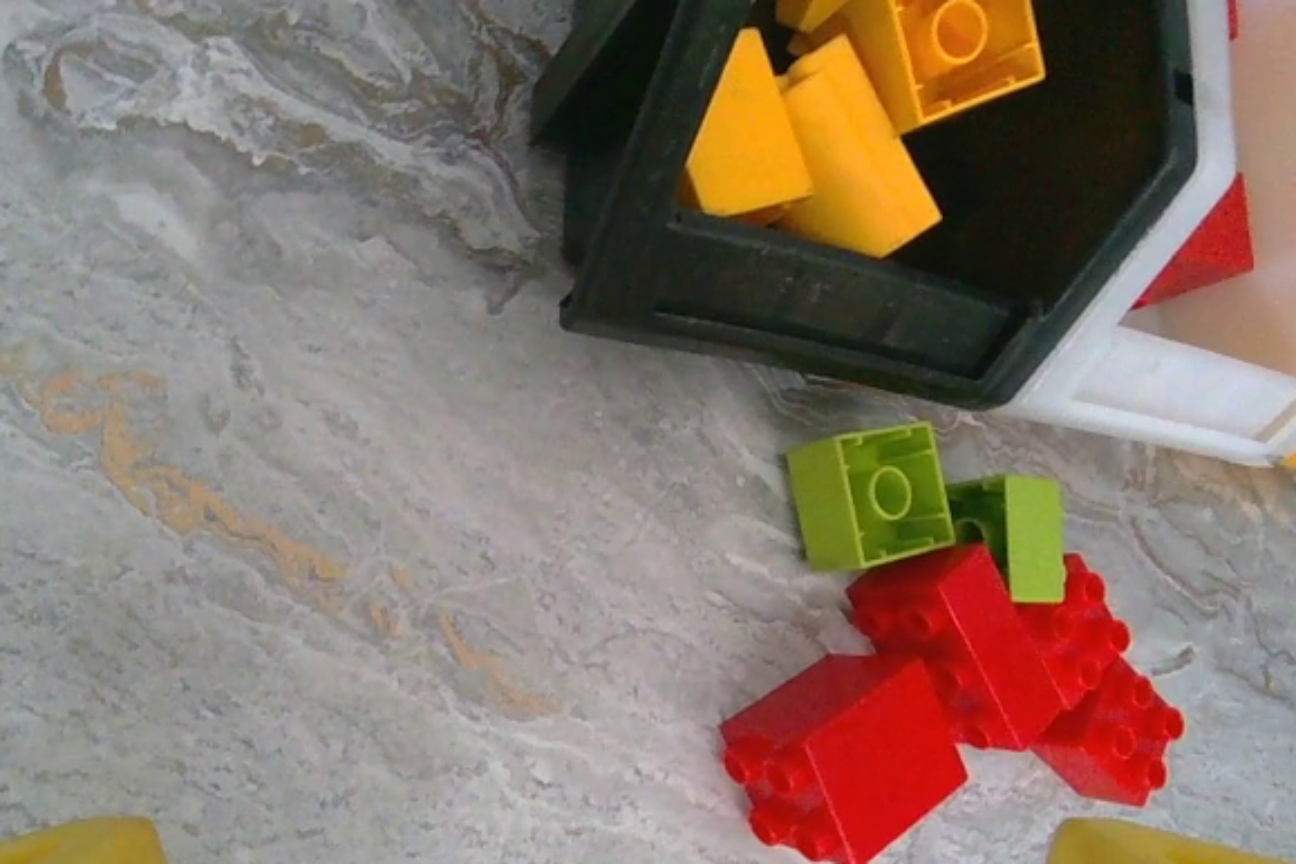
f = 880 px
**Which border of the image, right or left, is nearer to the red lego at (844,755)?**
right

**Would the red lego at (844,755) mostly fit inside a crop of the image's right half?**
yes

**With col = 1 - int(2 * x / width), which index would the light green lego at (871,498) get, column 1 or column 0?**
column 0

